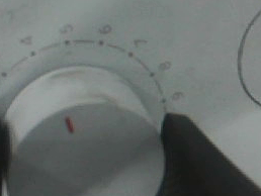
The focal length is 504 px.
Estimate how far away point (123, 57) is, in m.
0.123
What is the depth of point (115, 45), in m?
0.122
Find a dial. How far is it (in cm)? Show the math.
Pixel: (82, 154)
Edge pixels: (10, 153), (161, 150)
Size in the image = sqrt((161 - 10)^2 + (153 - 150)^2) = 151 px
Actual size: about 3.3 cm
Depth = focal length * actual size / size in the image = 504 * 3.3 / 151 = 11.0 cm
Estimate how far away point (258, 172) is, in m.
0.144
